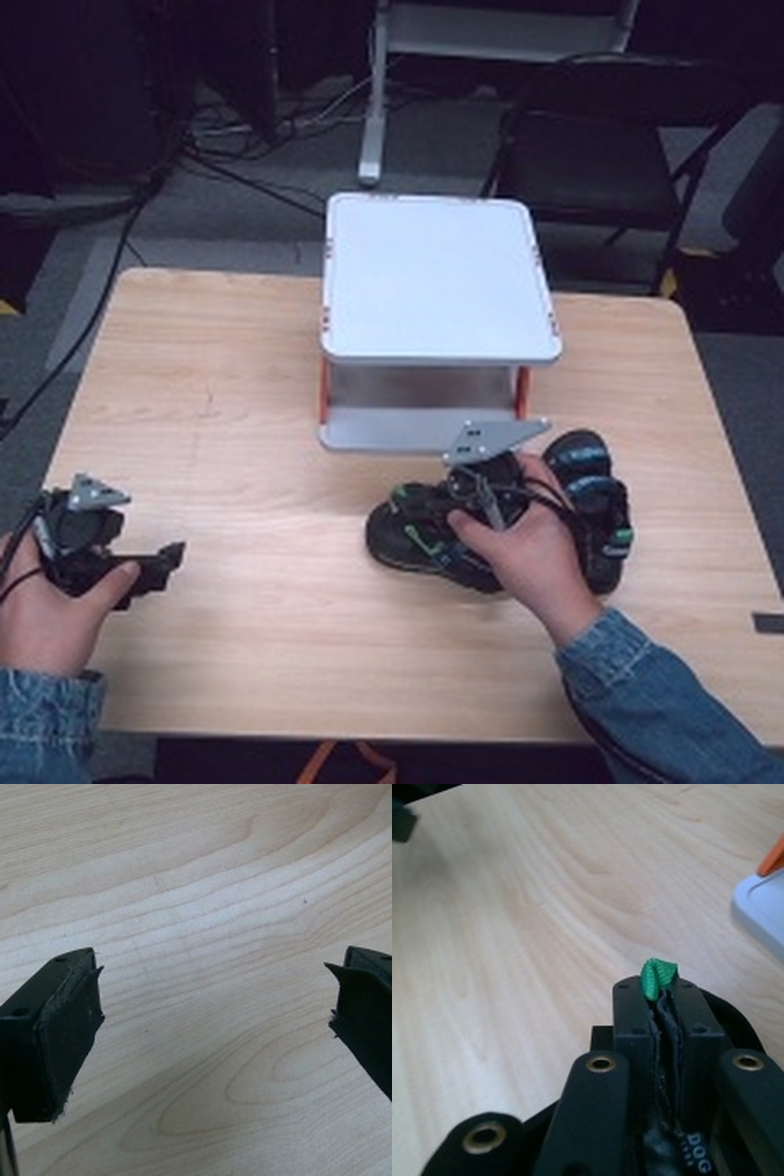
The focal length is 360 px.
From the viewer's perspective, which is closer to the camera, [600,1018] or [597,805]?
[600,1018]

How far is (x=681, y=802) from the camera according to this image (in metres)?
0.315

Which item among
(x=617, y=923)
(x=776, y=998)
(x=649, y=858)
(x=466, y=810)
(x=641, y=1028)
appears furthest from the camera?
(x=466, y=810)

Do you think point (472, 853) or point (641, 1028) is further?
point (472, 853)

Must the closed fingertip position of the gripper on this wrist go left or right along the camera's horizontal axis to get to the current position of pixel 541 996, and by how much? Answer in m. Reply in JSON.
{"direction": "left", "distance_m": 0.048}

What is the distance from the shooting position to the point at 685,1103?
3.21 inches

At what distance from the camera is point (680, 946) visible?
0.741 ft

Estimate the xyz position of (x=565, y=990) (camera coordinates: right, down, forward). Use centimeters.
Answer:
(-1.3, 0.7, 22.3)

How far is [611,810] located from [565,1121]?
0.323 m

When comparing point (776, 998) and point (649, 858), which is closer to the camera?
point (776, 998)

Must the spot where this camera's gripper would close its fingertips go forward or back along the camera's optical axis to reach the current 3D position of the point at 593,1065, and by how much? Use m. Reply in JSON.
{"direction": "back", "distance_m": 0.038}

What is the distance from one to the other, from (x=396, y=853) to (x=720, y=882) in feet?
0.949

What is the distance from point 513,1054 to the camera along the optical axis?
0.205 m

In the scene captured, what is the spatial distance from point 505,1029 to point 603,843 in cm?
17.9

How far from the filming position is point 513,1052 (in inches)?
8.09

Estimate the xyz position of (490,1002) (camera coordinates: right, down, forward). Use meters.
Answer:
(-0.060, 0.014, 0.228)

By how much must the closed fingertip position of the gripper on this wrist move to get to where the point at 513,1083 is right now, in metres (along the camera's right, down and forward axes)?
(-0.059, 0.049, 0.084)

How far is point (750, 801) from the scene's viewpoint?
11.85 inches

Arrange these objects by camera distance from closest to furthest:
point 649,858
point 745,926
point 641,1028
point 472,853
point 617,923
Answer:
point 641,1028 → point 745,926 → point 617,923 → point 649,858 → point 472,853

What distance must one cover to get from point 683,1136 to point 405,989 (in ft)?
0.718

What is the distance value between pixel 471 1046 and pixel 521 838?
0.647 ft

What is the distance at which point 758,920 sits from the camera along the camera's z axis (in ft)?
0.703

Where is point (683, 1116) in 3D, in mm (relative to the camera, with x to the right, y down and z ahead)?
(23, 32, 83)

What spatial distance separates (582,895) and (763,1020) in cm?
15.5

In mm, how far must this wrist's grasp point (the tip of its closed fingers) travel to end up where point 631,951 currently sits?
123

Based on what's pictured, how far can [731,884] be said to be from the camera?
0.249m

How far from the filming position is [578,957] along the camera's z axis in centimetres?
23.5
